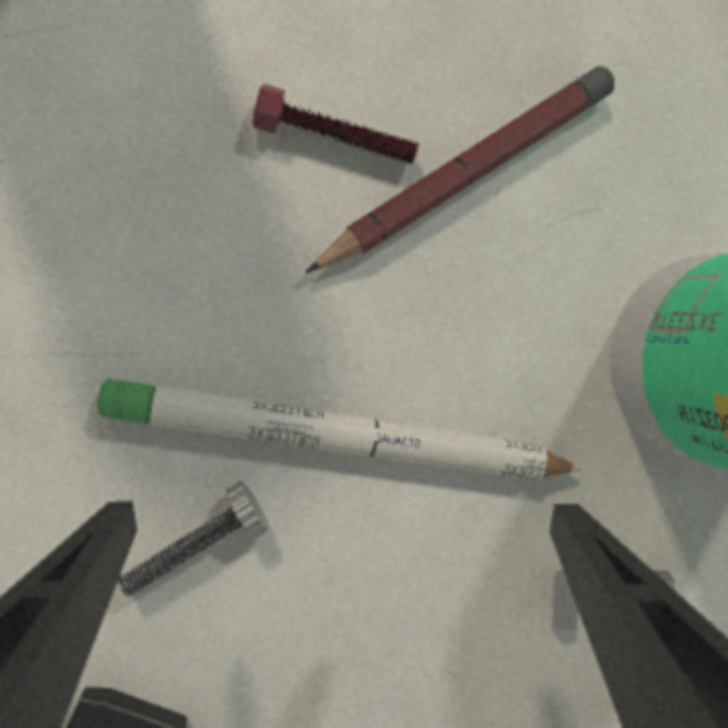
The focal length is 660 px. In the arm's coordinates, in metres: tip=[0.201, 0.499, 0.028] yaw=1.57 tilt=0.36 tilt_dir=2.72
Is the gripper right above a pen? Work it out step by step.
Pen: pixel (324, 431)
Where the gripper would land: (309, 446)
Offset right in the picture ≈ 0.003 m
Offset up in the picture ≈ 0.005 m
Picture right, in the arm's axes = (cos(yaw), sin(yaw)) = (cos(1.57), sin(1.57)) = (0.001, 1.000)
Picture up, in the arm's axes = (-sin(yaw), cos(yaw)) = (-1.000, 0.001)
Move = offset right · picture right + offset up · picture up = 0.003 · (0.001, 1.000) + 0.005 · (-1.000, 0.001) = (-0.005, 0.003) m
Target = tip + move = (0.201, 0.499) + (-0.005, 0.003) = (0.196, 0.502) m
Length of the move = √((-0.005)² + 0.003²) = 0.006 m
Lined up (within 0.02 m)? 0.006 < 0.02, so yes
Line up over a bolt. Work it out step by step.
Bolt: pixel (199, 538)
Where the gripper would land: (309, 446)
Offset right in the picture ≈ -0.028 m
Offset up in the picture ≈ -0.020 m
Picture right, in the arm's axes = (cos(yaw), sin(yaw)) = (cos(1.57), sin(1.57)) = (0.001, 1.000)
Picture up, in the arm's axes = (-sin(yaw), cos(yaw)) = (-1.000, 0.001)
Move = offset right · picture right + offset up · picture up = -0.028 · (0.001, 1.000) + (-0.020) · (-1.000, 0.001) = (0.020, -0.028) m
Target = tip + move = (0.201, 0.499) + (0.020, -0.028) = (0.221, 0.471) m
Length of the move = √(0.020² + (-0.028)²) = 0.034 m
Lined up to begin with (within 0.02 m)? 0.034 ≥ 0.02, so no
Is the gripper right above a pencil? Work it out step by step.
Pencil: pixel (468, 166)
Where the gripper would land: (309, 446)
Offset right in the picture ≈ 0.039 m
Offset up in the picture ≈ 0.071 m
Picture right, in the arm's axes = (cos(yaw), sin(yaw)) = (cos(1.57), sin(1.57)) = (0.001, 1.000)
Picture up, in the arm's axes = (-sin(yaw), cos(yaw)) = (-1.000, 0.001)
Move = offset right · picture right + offset up · picture up = 0.039 · (0.001, 1.000) + 0.071 · (-1.000, 0.001) = (-0.071, 0.039) m
Target = tip + move = (0.201, 0.499) + (-0.071, 0.039) = (0.130, 0.538) m
Length of the move = √((-0.071)² + 0.039²) = 0.081 m
Lined up (within 0.02 m)? 0.081 ≥ 0.02, so no
